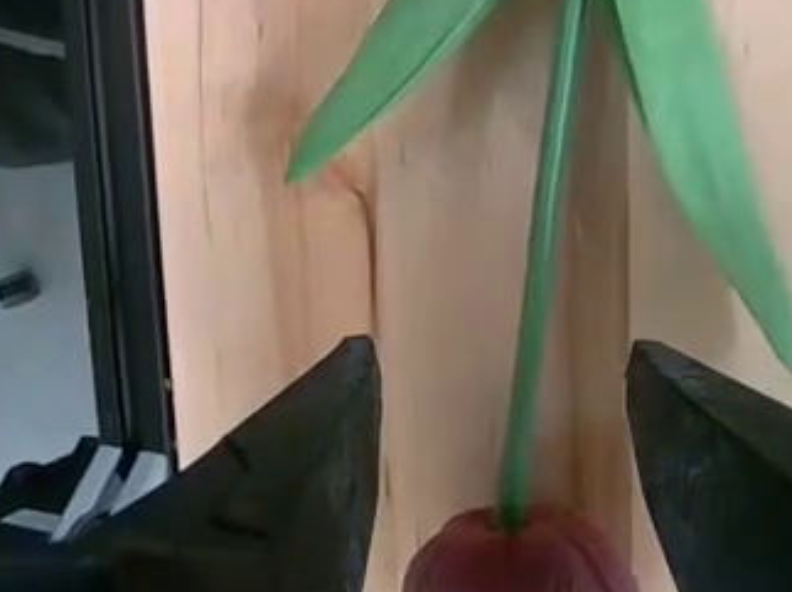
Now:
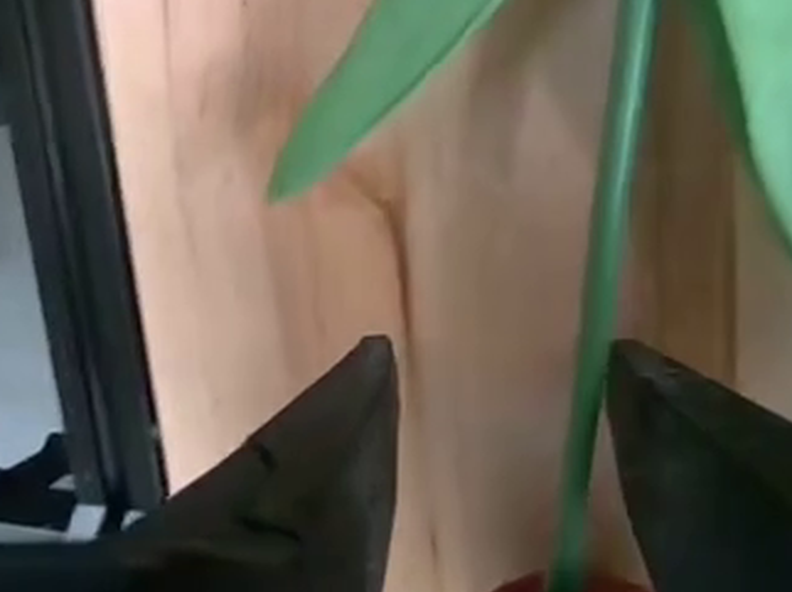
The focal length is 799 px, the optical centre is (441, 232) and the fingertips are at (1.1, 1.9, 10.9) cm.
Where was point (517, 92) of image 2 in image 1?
[462, 108]
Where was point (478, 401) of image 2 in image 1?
[429, 360]
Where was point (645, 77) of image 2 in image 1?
[573, 95]
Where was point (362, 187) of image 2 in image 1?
[343, 180]
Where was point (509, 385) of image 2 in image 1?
[454, 345]
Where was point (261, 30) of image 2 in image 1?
[271, 58]
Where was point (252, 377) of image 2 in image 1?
[249, 339]
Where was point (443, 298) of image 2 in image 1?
[404, 272]
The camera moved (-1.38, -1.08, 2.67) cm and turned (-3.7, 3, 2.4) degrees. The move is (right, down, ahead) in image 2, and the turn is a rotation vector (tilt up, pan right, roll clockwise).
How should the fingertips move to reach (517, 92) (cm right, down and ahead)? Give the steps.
Same point in image 1: (462, 108)
Lens distortion: small
Without the rotation = (462, 108) rotated by (3.7, -3, -2.4) degrees = (414, 55)
Parallax in x = 414 - 517 = -103 px
Pixels from centre = 414 - 441 = -27 px
Depth = (focal length * move right - pixels from centre * move ahead) / parallax = (799 * (-1.38) - (-27) * 2.67) / (-103) = (-1102.62 - (-72.09)) / (-103) = -1030.53 / (-103) = 10.0 cm
Right of the camera = (x - centre x) * depth / focal length = (517 - 441) * 10.0 / 799 = 1.0 cm
Down from the camera = (y - centre y) * depth / focal length = (92 - 232) * 10.0 / 799 = -1.8 cm
Offset = (right, down, depth) - fingertips = (1.0, -1.8, 10.0) - (1.1, 1.9, 10.9) = (-0.1, -3.7, -0.9) cm
If I closed now, would that point be between the fingertips? no
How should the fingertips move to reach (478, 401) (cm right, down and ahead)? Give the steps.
Same point in image 1: (429, 360)
Lens distortion: small
Without the rotation = (429, 360) rotated by (3.7, -3, -2.4) degrees = (392, 309)
Parallax in y = 309 - 401 = -92 px
Pixels from centre = 309 - 232 = 77 px
Depth = (focal length * move down - pixels from centre * move ahead) / parallax = (799 * (-1.08) - 77 * 2.67) / (-92) = (-862.92 - 205.59) / (-92) = -1068.51 / (-92) = 11.6 cm
Right of the camera = (x - centre x) * depth / focal length = (478 - 441) * 11.6 / 799 = 0.5 cm
Down from the camera = (y - centre y) * depth / focal length = (401 - 232) * 11.6 / 799 = 2.5 cm
Offset = (right, down, depth) - fingertips = (0.5, 2.5, 11.6) - (1.1, 1.9, 10.9) = (-0.6, 0.6, 0.7) cm
If I closed now, would that point be between the fingertips? yes
